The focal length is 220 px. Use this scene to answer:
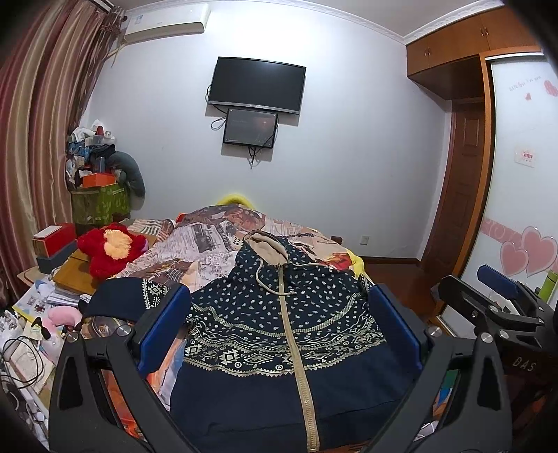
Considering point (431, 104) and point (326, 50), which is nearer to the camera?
point (326, 50)

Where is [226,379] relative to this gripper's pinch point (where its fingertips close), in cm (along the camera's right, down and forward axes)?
(-8.2, 20.2, 12.6)

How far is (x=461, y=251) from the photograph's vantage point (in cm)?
100.9

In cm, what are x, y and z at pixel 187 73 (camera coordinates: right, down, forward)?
(-78.5, -128.1, 135.2)

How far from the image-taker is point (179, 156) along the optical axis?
1.587m

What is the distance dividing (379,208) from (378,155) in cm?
52.3

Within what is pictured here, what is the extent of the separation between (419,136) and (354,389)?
2.350m

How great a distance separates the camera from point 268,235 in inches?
31.69

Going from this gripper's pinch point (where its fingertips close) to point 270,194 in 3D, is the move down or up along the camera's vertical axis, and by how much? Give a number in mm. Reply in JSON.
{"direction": "up", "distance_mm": 283}

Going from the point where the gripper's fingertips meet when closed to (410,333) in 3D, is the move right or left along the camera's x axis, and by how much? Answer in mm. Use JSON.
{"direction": "right", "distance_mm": 59}

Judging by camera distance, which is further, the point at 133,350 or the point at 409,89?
the point at 409,89

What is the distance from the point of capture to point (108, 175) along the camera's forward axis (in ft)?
4.020

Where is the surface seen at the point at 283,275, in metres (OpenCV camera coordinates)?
(0.011, 0.146, 0.604)

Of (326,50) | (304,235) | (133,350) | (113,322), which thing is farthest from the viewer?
(326,50)

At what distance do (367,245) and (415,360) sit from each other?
7.193ft

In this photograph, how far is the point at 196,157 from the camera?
63.44 inches

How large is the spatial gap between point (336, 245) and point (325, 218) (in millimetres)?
1026

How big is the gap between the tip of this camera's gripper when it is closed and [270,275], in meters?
0.498

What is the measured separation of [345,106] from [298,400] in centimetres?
196.1

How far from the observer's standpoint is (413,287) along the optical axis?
1.705 metres

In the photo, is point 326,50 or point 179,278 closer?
point 179,278

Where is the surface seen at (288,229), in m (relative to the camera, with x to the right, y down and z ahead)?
(0.042, 0.024, 1.026)

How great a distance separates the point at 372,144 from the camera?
5.708 ft

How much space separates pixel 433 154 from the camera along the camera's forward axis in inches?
72.03

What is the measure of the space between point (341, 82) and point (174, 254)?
1847 mm

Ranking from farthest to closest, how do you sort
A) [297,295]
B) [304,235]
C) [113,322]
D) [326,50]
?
[326,50] > [304,235] > [297,295] > [113,322]

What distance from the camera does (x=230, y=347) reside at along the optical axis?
33.0 centimetres
